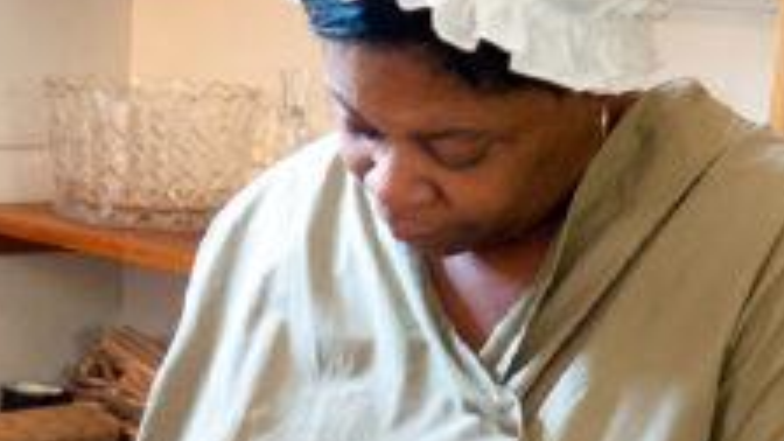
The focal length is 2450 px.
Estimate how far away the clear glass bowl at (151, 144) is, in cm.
364.0
